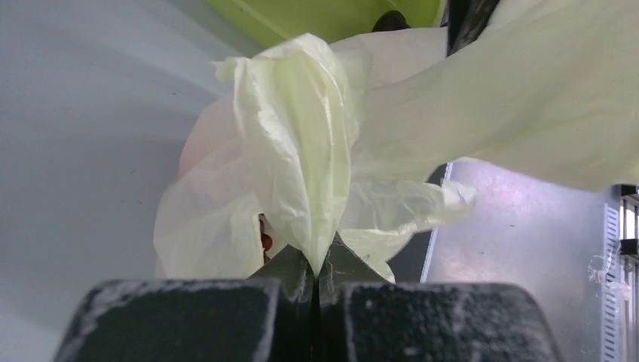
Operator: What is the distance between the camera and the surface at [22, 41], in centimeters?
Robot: The depth is 38.4 centimeters.
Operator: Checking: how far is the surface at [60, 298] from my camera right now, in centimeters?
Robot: That's 33.2 centimeters.
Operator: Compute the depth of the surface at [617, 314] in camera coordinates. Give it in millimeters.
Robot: 547 millimeters from the camera.
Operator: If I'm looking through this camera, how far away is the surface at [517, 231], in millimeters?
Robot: Roughly 528 millimeters.
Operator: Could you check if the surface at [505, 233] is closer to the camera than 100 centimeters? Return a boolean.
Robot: True
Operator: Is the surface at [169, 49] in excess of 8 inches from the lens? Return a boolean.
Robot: True
